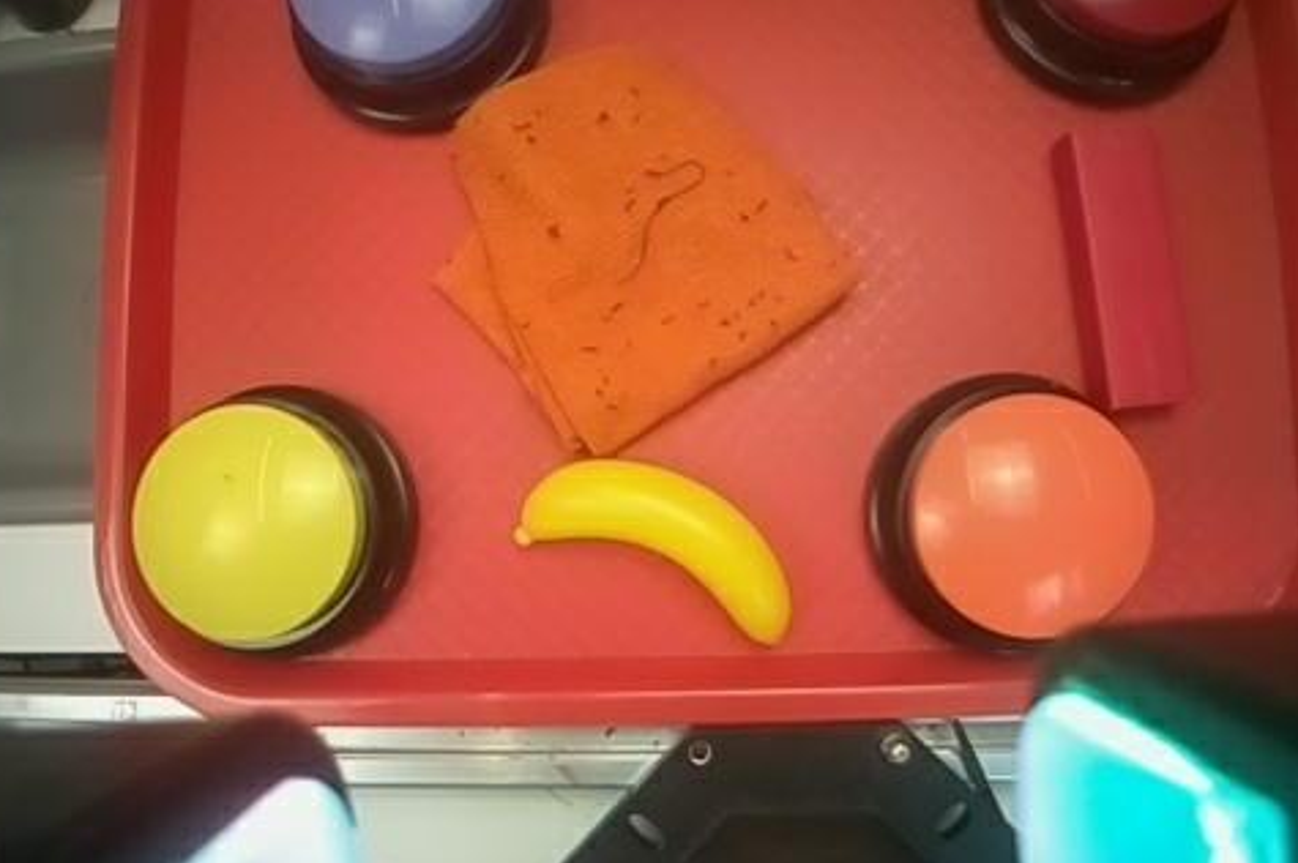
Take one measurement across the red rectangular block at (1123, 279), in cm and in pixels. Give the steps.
Physical size ≈ 9.4 cm
Edges: (1099, 129), (1145, 407)
Size in pixels = √((1145 - 1099)² + (407 - 129)²) = 282 px
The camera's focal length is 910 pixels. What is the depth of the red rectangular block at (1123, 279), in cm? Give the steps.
Depth = focal length · physical size / size in pixels = 910 · 9.4 / 282 = 30.3 cm
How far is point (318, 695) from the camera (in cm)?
27.3
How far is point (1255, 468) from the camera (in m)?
0.297
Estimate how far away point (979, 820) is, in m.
0.284
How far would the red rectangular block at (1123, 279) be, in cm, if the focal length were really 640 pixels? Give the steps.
Depth = focal length · physical size / size in pixels = 640 · 9.4 / 282 = 21.3 cm
